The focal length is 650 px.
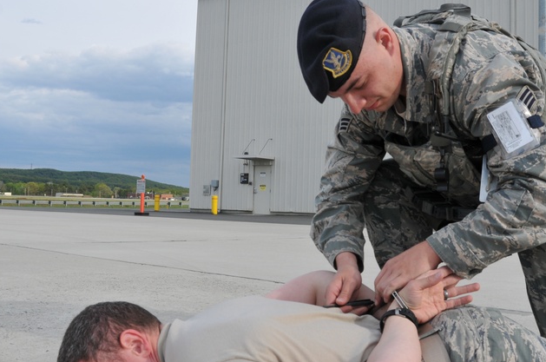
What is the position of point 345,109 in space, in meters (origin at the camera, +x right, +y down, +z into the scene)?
(0.30, -0.29, 2.68)

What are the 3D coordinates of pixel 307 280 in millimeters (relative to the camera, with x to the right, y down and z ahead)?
(117, 334, 2188)

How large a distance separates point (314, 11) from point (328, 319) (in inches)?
36.1

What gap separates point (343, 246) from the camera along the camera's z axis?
7.81ft

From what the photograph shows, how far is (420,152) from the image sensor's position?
89.0 inches

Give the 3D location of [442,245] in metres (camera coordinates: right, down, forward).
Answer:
(0.49, 0.19, 1.87)

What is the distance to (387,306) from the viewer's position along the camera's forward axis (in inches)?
75.1

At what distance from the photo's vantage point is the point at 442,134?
7.07ft

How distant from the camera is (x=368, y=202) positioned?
2711 mm

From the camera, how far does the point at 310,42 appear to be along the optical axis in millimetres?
1977

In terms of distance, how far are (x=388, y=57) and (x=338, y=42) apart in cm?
21

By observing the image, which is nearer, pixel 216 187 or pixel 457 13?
pixel 457 13

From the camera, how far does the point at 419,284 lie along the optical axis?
70.4 inches

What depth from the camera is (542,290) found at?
2.39m

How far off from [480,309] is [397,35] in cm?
89

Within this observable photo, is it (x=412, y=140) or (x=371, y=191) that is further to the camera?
(x=371, y=191)

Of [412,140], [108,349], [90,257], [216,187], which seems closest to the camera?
[108,349]

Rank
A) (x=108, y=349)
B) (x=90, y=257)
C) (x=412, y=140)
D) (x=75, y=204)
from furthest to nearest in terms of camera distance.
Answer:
(x=75, y=204)
(x=90, y=257)
(x=412, y=140)
(x=108, y=349)

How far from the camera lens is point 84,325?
1.79 m

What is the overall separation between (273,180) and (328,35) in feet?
65.0

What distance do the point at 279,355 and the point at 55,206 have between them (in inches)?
1267

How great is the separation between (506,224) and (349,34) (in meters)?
0.71

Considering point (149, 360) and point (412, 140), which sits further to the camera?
point (412, 140)
